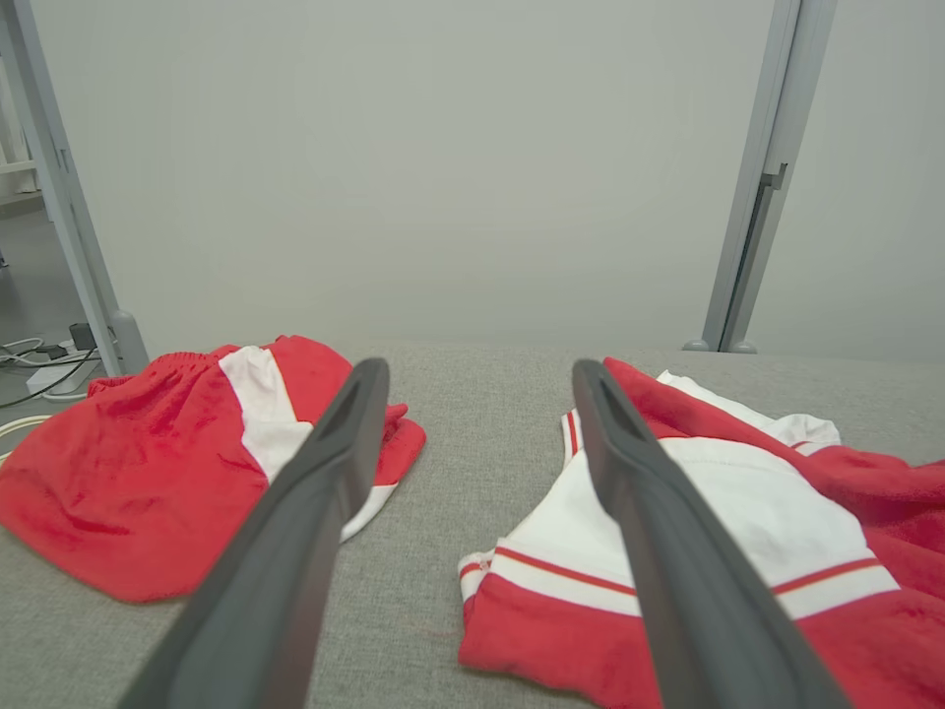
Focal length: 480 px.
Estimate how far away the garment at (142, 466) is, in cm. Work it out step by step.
Real span ≈ 14.6 cm
Edge pixels: (67, 570), (230, 347)
Apparent span = √((230 − 67)² + (570 − 347)²) = 276 px
Depth = focal length × real span / apparent span = 480 × 14.6 / 276 = 25.4 cm
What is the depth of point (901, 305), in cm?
67.4
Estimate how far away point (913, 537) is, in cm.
22.1
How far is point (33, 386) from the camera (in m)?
1.005
